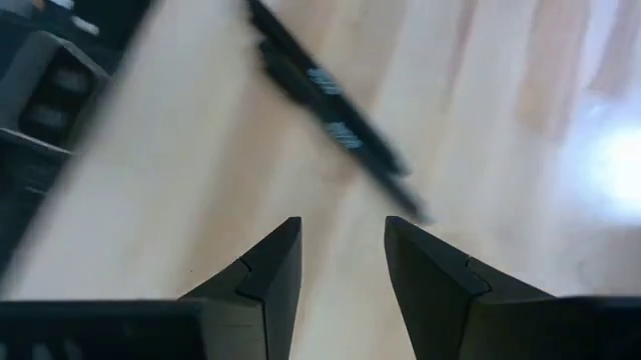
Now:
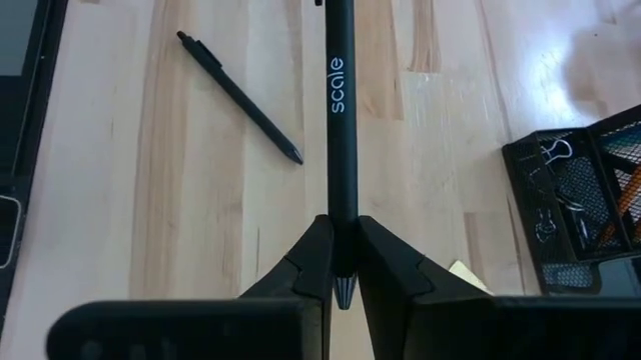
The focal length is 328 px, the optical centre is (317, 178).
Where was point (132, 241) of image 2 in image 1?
[220, 173]
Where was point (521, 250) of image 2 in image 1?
out of view
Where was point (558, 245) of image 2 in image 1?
out of view
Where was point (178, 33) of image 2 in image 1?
out of view
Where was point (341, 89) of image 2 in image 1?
moved
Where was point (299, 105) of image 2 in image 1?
[456, 85]
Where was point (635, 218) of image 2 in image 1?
out of view
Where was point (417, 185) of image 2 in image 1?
[560, 231]
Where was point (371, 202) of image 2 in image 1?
[502, 230]
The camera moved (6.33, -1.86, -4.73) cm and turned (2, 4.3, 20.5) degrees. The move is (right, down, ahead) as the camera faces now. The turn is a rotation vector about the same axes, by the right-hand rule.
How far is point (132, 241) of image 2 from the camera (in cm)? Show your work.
Match in image 1: (220, 173)
Lens distortion: small
Corrected for the turn = (220, 173) rotated by (-2, -4.3, -20.5) degrees = (199, 224)
Parallax in x = 199 - 132 = 67 px
Pixels from centre = 199 - 317 = -118 px
Depth = (focal length * move right - pixels from centre * move ahead) / parallax = (328 * 6.33 - (-118) * (-4.73)) / 67 = (2076.24 - 558.14) / 67 = 1518.1 / 67 = 22.7 cm
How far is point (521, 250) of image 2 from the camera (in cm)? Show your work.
Match in image 1: out of view, so can't triangulate
Depth ≈ 26.8 cm
